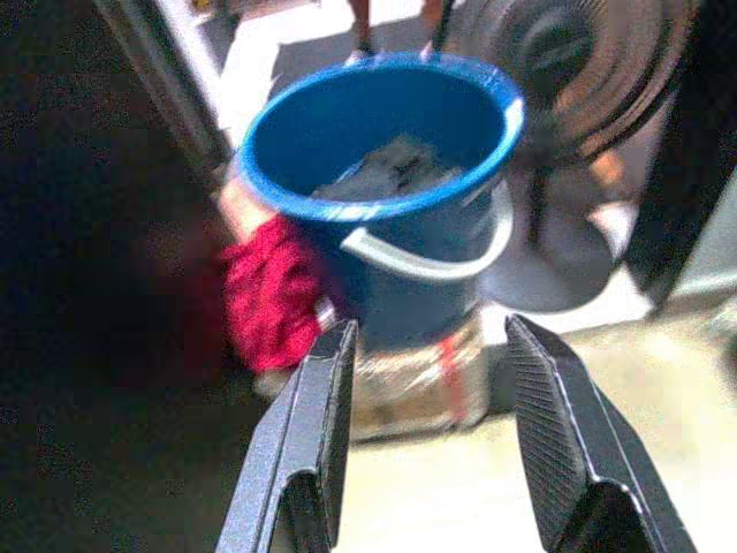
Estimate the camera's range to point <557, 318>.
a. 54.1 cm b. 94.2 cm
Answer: b
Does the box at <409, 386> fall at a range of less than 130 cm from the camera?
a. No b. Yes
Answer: b
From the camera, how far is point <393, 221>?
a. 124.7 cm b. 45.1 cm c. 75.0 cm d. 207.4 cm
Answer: b
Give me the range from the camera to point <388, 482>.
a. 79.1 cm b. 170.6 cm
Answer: a
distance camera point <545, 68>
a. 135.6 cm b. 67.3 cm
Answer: b
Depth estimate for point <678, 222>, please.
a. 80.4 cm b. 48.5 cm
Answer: a
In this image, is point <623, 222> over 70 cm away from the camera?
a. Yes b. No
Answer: a
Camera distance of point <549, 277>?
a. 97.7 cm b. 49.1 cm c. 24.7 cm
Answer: a
